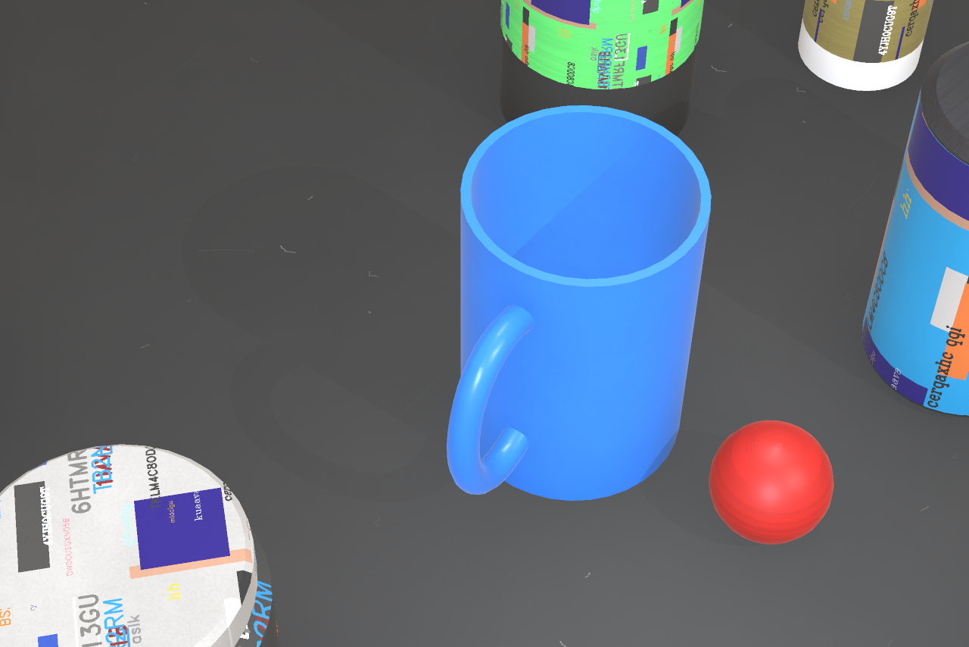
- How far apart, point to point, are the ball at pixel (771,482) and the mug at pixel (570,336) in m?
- distance from the ball at pixel (771,482) to the mug at pixel (570,336) is roughly 0.083m
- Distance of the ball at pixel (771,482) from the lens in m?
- In camera coordinates, the ball at pixel (771,482) has a depth of 0.601m.
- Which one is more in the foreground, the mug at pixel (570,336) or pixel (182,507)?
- When the mug at pixel (570,336) and pixel (182,507) are compared by distance to the camera, the closer is pixel (182,507).
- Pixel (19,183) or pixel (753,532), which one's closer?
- For pixel (753,532) versus pixel (19,183), closer to the camera is pixel (753,532).
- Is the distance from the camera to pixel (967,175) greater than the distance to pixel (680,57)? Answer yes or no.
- No
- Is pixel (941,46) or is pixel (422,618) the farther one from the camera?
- Between pixel (422,618) and pixel (941,46), the one that lies farther from the camera is pixel (941,46).
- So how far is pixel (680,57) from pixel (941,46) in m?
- Pixel (941,46) lies at a distance from pixel (680,57) of about 0.134m.
